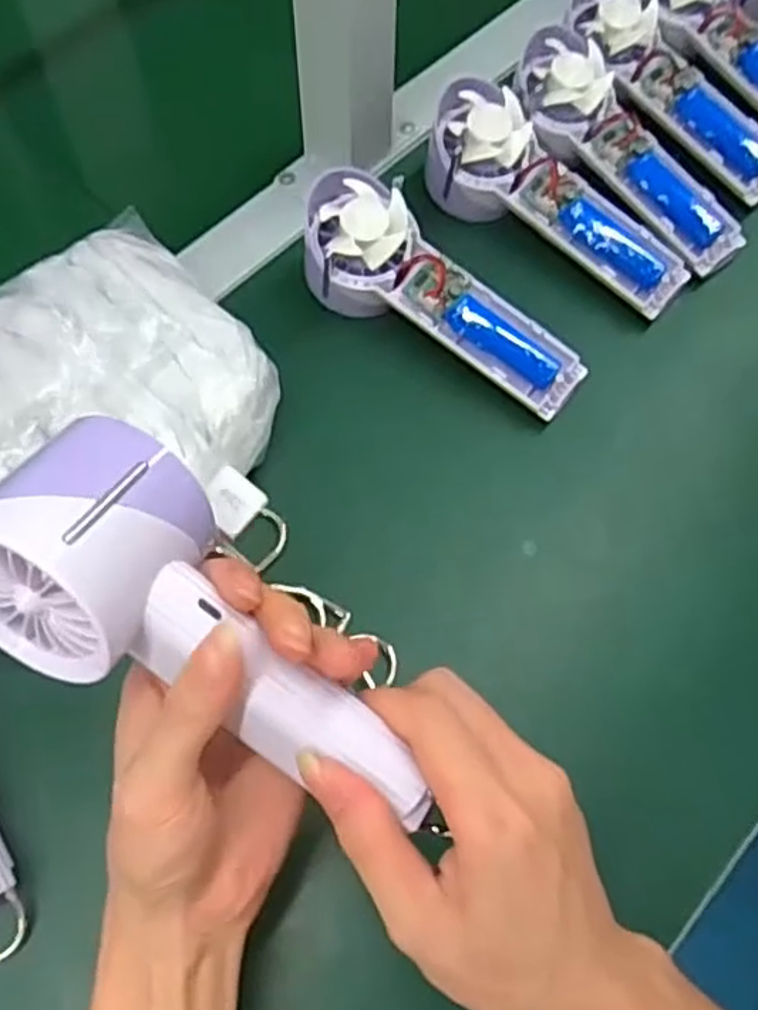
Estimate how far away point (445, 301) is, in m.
0.446
